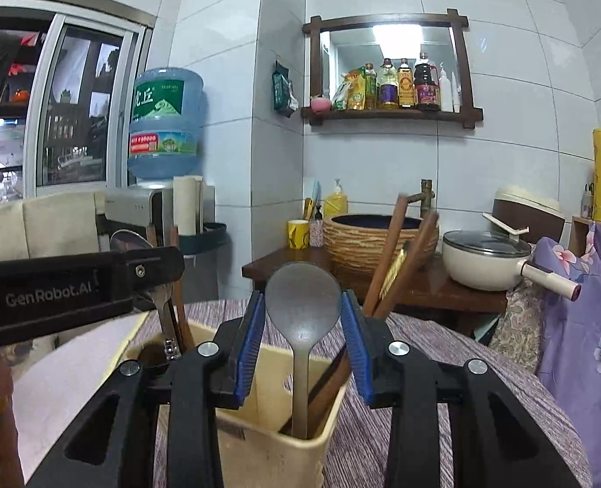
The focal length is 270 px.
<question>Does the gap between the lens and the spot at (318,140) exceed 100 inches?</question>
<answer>No</answer>
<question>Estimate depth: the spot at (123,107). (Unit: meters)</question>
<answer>About 0.801 meters.</answer>
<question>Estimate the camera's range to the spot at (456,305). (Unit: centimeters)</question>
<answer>It's about 58.8 centimeters away.</answer>
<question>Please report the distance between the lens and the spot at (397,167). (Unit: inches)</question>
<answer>About 39.6 inches.</answer>
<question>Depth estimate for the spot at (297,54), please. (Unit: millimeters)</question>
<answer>Close to 985 millimeters.</answer>
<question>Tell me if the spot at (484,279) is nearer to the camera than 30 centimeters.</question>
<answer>No</answer>
